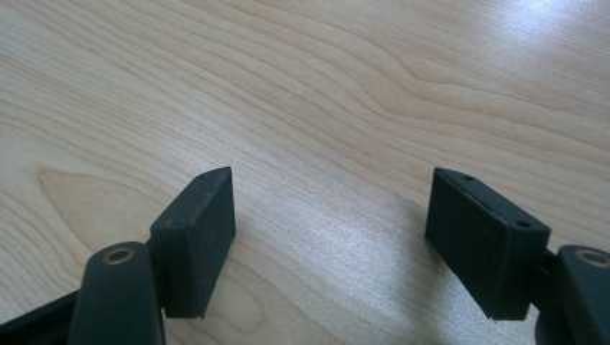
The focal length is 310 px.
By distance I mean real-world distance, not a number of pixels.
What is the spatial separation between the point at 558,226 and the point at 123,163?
0.160 m

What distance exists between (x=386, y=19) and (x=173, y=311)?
0.163 meters

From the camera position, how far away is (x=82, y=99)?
0.445ft

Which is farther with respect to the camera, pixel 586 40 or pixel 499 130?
pixel 586 40

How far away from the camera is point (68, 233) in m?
0.106

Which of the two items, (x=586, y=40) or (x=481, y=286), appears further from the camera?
(x=586, y=40)

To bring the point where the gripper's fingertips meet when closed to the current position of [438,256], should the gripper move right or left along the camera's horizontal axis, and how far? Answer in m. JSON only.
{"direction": "right", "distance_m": 0.035}

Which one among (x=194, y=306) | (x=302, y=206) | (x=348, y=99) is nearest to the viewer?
(x=194, y=306)

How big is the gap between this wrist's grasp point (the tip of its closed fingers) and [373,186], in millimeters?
17

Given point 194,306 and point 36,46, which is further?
point 36,46

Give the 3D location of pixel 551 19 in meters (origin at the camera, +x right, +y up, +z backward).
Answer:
(0.130, 0.081, -0.163)

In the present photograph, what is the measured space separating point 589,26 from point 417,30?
0.088 meters

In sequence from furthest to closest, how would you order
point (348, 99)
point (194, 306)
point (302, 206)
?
point (348, 99), point (302, 206), point (194, 306)

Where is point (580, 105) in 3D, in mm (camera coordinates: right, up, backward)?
(120, 29, -134)

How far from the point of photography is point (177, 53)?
0.491 ft

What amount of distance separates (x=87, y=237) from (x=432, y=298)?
4.54 inches

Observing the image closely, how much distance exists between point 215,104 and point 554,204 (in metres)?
0.137

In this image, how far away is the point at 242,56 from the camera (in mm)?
149

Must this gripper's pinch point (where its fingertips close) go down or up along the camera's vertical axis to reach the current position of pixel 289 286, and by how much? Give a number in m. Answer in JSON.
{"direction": "down", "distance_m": 0.028}

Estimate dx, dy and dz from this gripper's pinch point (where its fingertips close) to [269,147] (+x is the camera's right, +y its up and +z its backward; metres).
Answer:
(-0.022, 0.018, -0.011)

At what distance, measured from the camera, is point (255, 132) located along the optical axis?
0.127m

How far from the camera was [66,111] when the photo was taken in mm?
132

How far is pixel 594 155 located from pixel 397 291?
98 millimetres

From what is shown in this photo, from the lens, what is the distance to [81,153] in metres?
0.122

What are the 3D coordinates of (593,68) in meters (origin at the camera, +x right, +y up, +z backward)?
(0.135, 0.049, -0.145)

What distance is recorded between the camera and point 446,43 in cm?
15.3

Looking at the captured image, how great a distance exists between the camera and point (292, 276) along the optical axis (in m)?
0.100
